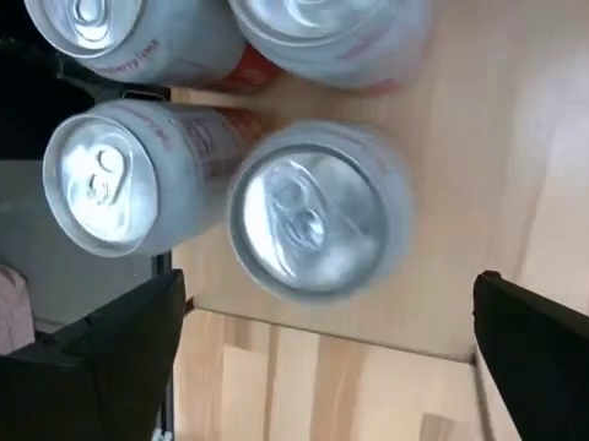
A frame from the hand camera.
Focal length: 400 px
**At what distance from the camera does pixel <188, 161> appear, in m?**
The camera is 0.153 metres from pixel <188, 161>.

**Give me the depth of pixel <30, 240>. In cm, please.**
Around 151.6 centimetres.

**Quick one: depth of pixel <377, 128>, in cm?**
Looks like 23.3 centimetres.

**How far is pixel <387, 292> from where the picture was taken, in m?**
0.257 metres from the camera.

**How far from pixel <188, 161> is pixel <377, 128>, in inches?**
~4.9 inches

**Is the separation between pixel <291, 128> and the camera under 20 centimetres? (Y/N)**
Y

